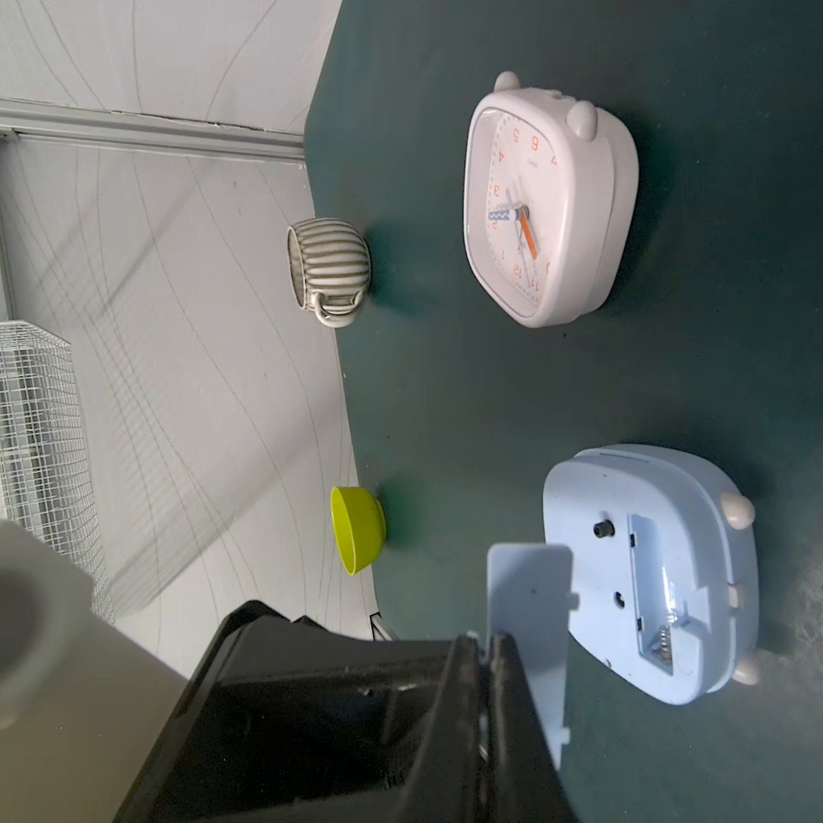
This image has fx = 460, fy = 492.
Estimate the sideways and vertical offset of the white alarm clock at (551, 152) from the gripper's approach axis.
Right 0.030 meters, up 0.089 meters

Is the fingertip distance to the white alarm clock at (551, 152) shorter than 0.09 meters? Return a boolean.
False

